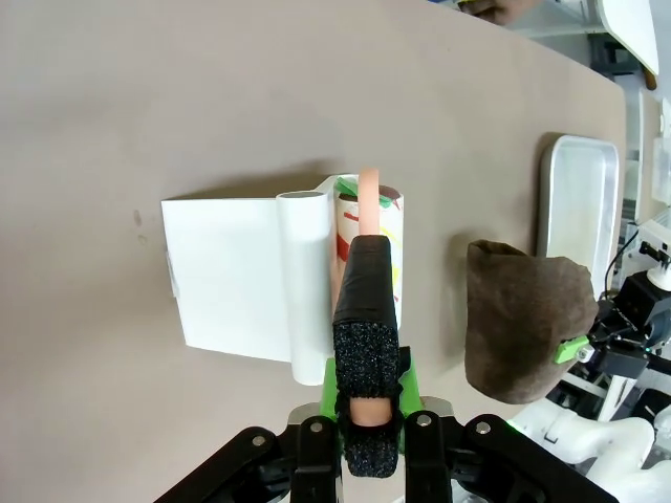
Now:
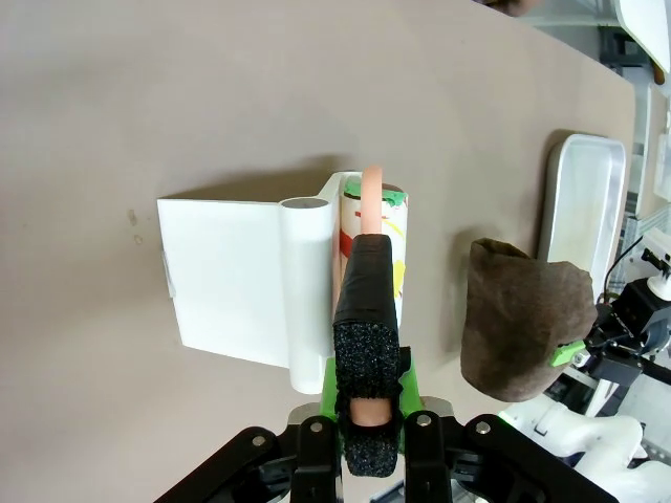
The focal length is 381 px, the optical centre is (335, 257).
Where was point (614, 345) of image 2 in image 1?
[618, 338]
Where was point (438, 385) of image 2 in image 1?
[443, 390]
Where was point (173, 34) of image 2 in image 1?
[174, 46]
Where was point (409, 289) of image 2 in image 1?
[406, 293]
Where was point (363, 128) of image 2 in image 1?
[355, 133]
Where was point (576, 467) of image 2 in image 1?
[584, 471]
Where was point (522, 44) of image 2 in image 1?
[507, 50]
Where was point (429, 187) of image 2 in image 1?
[422, 189]
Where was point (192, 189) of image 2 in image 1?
[194, 191]
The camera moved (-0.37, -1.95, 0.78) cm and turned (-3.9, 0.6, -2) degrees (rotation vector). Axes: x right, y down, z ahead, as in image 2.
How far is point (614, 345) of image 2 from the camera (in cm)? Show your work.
In image 1: (618, 338)
Lens distortion: too large to triangulate
Estimated depth ≈ 31.4 cm
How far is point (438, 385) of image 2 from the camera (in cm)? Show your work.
In image 1: (443, 390)
Lens distortion: too large to triangulate
Estimated depth ≈ 43.8 cm
